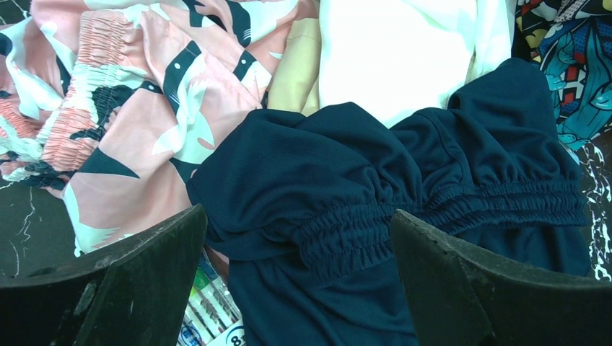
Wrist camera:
**If this image were displayed normally, would the part of the white cloth at pixel (400, 47) show up on the right or left half?**
Right.

**Dragging the pink patterned garment at pixel (134, 77) to the left in the image: away from the centre or toward the centre?**
Away from the centre.

